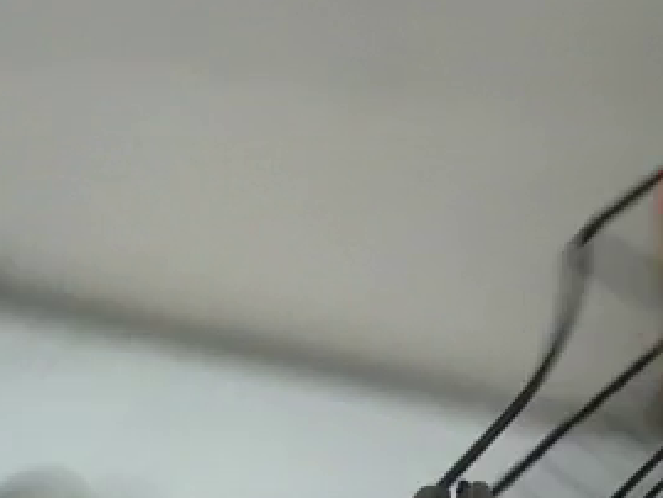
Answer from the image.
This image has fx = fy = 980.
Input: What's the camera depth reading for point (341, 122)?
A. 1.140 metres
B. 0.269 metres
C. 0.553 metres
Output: C.
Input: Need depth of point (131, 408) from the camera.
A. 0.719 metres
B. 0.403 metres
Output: A.
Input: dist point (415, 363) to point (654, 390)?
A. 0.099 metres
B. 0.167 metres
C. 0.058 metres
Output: B.
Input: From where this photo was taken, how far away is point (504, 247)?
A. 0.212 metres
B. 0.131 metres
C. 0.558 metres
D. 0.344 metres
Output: C.
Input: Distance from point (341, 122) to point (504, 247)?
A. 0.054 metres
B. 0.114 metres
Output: B.
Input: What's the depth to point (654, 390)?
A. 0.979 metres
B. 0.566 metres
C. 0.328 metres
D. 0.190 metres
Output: B.
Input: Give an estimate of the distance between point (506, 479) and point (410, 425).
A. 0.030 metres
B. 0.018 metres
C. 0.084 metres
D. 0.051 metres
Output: C.
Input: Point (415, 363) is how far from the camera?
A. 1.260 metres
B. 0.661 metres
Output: B.
